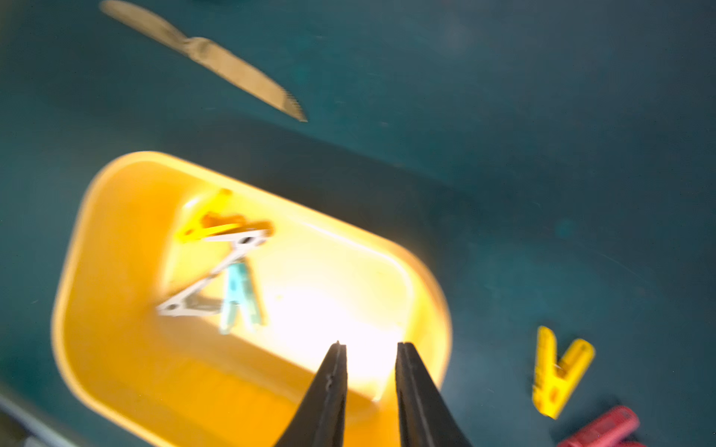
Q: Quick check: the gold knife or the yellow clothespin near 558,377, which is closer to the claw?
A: yellow clothespin
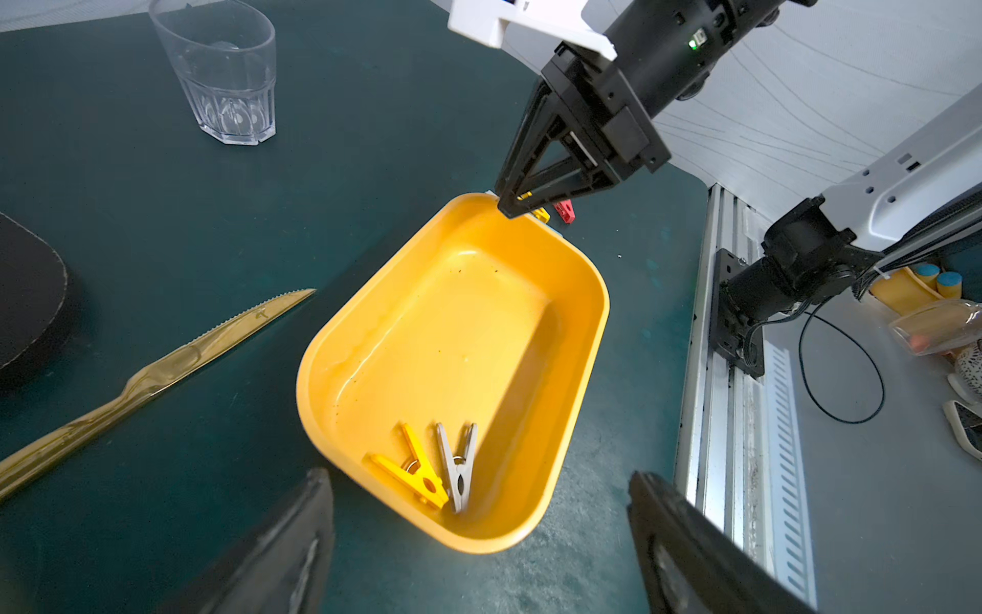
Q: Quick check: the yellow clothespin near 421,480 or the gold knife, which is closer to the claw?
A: yellow clothespin
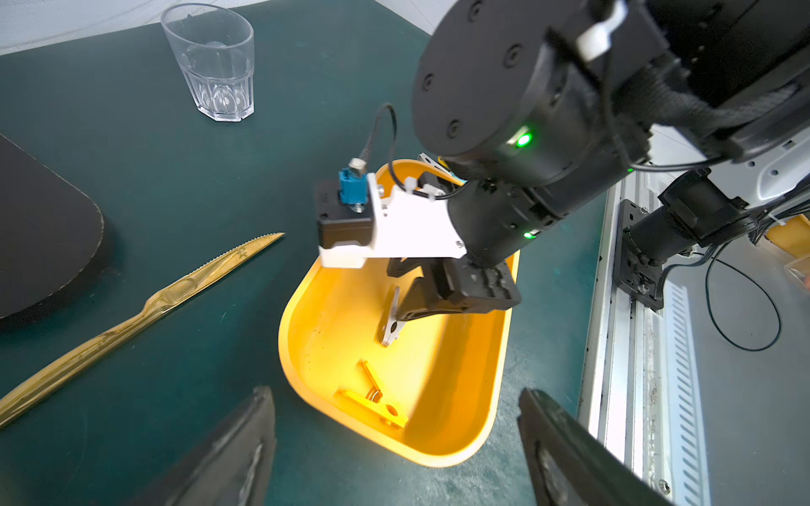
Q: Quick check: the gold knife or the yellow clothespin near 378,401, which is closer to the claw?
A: yellow clothespin
